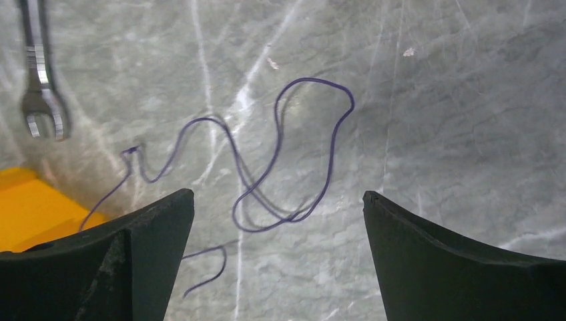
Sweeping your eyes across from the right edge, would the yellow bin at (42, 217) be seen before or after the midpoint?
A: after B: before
A

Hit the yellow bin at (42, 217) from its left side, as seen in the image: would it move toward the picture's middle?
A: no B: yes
B

